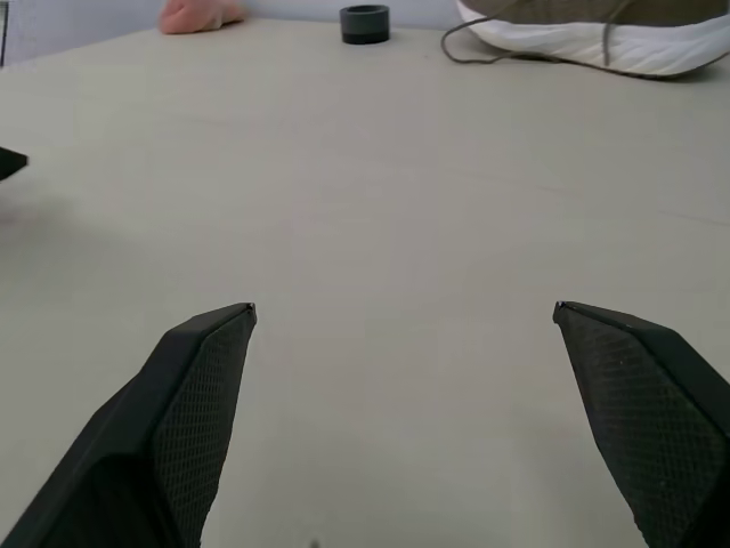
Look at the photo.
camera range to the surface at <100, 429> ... 5.8 cm.
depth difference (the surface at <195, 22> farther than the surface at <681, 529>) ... 63.4 cm.
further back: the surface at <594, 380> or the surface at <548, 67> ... The surface at <548, 67>.
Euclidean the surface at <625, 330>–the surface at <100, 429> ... 8.2 cm.
